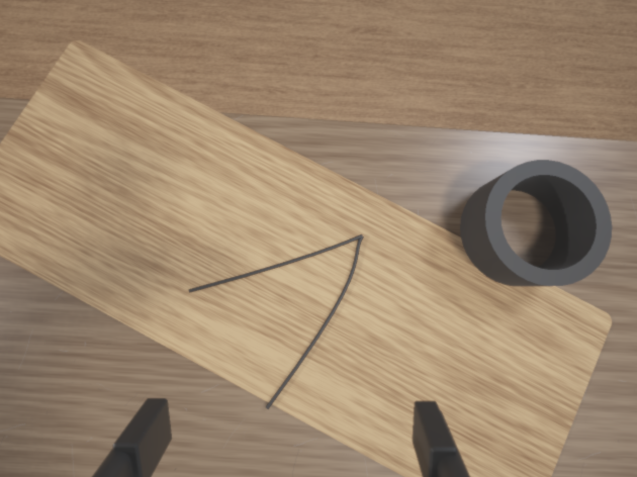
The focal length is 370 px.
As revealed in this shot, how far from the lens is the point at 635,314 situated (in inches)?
13.14

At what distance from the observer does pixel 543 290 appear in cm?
33.2

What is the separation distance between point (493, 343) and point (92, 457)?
349 millimetres

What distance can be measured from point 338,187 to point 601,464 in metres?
0.326

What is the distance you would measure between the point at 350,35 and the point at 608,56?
83.2 cm

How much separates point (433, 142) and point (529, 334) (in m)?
0.192

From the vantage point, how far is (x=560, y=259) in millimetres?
316

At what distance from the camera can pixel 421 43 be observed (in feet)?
3.862

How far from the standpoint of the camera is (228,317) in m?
0.320

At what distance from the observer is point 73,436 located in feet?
0.999

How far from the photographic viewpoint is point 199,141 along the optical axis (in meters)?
0.340

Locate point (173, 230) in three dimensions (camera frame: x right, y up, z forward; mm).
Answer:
(-129, 7, 328)

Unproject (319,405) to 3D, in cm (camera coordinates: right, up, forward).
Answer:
(0.0, -14.1, 31.3)

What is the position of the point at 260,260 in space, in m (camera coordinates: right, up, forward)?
(-0.052, -0.019, 0.328)

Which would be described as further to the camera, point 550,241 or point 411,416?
point 550,241

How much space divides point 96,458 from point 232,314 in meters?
0.157

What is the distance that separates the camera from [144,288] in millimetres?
321

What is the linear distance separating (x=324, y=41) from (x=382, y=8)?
0.735 ft

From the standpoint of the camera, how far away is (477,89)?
116.3 centimetres
